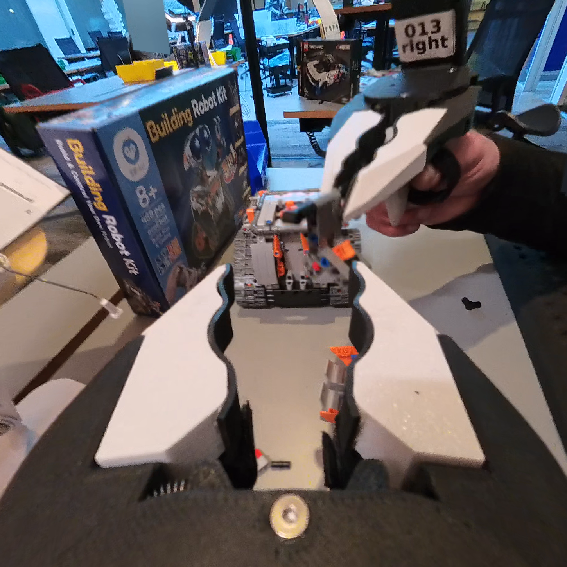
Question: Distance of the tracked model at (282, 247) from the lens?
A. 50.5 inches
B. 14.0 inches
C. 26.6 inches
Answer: B

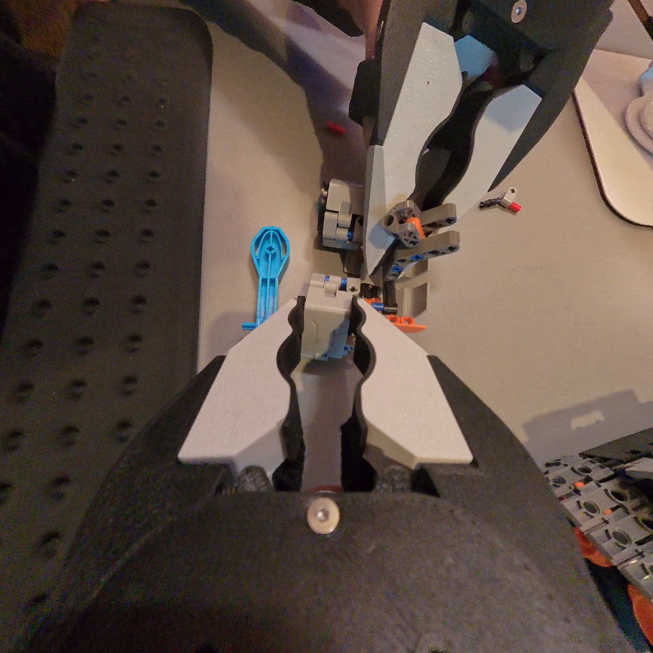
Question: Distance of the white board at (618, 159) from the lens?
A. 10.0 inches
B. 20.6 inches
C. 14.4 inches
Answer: A

